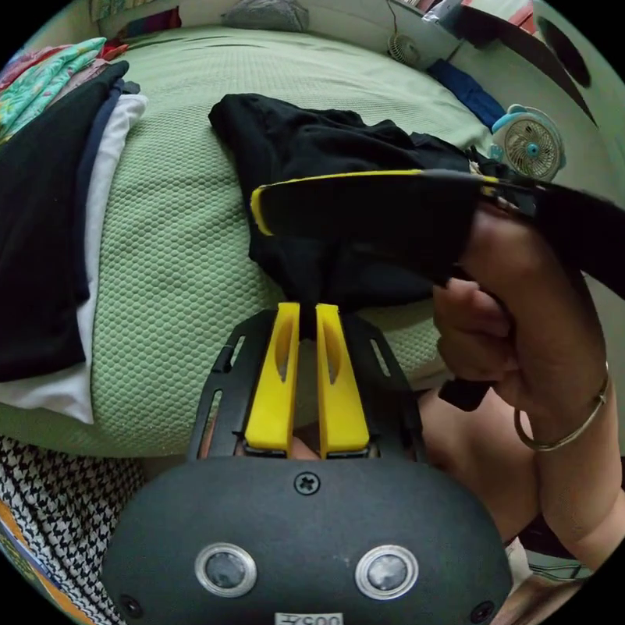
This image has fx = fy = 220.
- Which is closer: the surface at (361, 401), the surface at (193, 228)?
= surface at (361, 401)
- Which is closer: the surface at (282, 485), the surface at (168, 258)?
= surface at (282, 485)
- Which is closer: the surface at (217, 272), the surface at (264, 405)?
= surface at (264, 405)
- please estimate depth for the surface at (367, 391)
Measure in centimeters. Leave out the unit.
= 7.7
